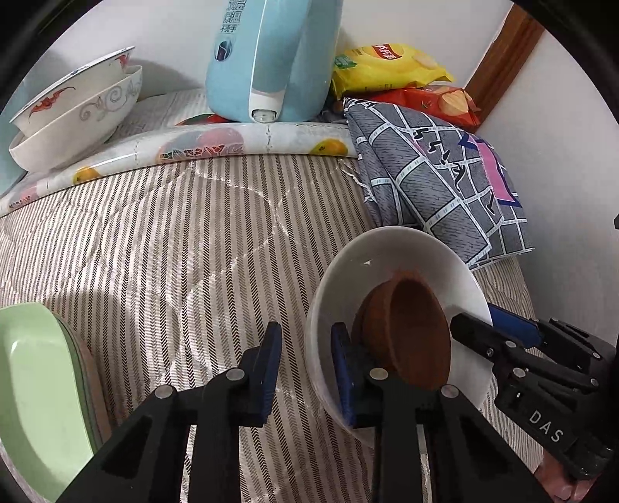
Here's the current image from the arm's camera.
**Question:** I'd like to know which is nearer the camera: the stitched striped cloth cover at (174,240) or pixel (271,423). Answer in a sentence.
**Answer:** For the stitched striped cloth cover at (174,240) versus pixel (271,423), closer to the camera is pixel (271,423).

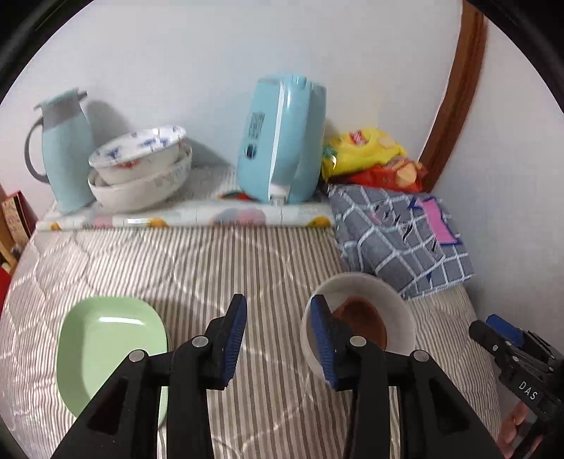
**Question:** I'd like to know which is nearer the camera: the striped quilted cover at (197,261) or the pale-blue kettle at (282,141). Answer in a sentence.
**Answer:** For the striped quilted cover at (197,261) versus the pale-blue kettle at (282,141), closer to the camera is the pale-blue kettle.

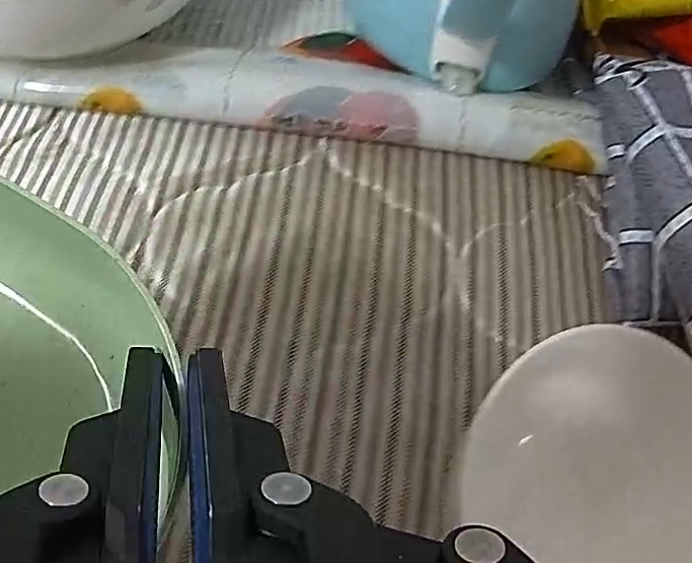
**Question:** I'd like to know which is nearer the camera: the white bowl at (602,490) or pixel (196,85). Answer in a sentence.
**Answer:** For the white bowl at (602,490) versus pixel (196,85), closer to the camera is the white bowl at (602,490).

